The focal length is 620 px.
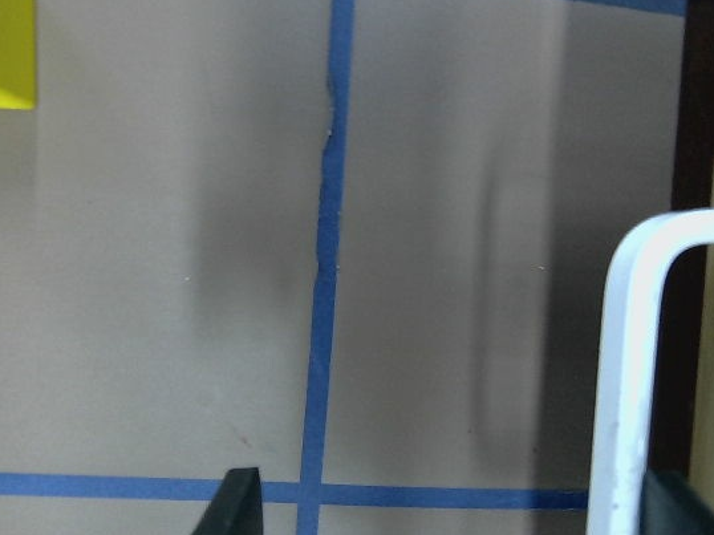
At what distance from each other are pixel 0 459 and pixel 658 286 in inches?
10.44

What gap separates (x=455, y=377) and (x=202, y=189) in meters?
0.141

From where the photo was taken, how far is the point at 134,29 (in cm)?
26.2

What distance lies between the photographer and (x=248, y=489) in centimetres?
13.6

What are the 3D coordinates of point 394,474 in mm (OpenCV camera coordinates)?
(18, 96, 282)

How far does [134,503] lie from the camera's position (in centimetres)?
27.0

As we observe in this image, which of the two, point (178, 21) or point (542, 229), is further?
point (542, 229)

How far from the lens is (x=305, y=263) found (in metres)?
0.274

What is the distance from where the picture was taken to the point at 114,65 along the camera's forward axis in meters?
0.262

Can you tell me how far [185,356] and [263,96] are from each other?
11.7 cm

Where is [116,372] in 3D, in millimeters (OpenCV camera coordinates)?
(-103, 45, 267)

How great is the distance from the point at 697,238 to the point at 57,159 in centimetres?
23.9

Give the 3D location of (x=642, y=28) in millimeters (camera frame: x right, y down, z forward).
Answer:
(134, -112, 285)

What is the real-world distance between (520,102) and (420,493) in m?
0.186

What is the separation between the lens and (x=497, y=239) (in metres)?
0.282

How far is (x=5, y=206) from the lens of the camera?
0.260 meters

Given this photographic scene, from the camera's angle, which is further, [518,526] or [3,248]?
[518,526]

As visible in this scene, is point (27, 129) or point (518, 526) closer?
point (27, 129)

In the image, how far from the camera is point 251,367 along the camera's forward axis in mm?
273

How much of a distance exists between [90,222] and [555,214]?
0.205 meters

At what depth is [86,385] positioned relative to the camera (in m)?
0.266
